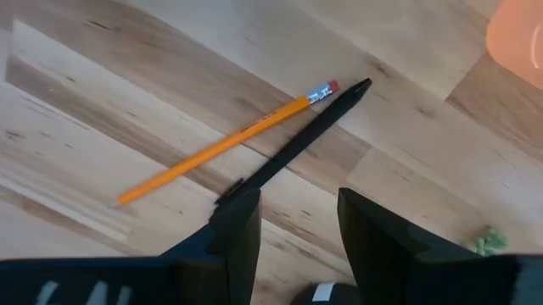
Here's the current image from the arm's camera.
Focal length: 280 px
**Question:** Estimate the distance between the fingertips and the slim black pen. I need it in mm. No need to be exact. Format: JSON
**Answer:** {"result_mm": 72}

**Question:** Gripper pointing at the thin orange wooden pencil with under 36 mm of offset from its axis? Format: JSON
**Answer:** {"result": false}

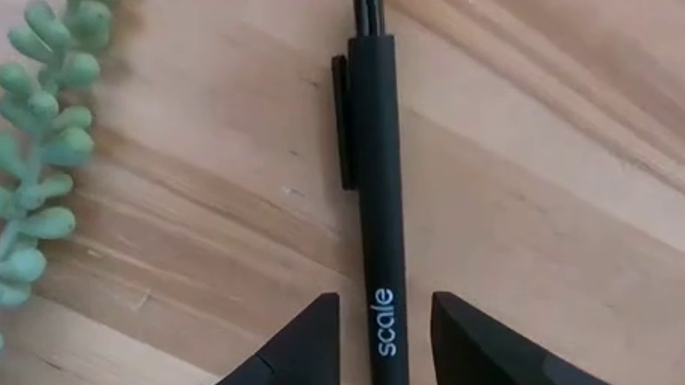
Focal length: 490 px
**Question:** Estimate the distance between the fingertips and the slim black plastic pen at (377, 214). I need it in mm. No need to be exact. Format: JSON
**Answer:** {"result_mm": 22}

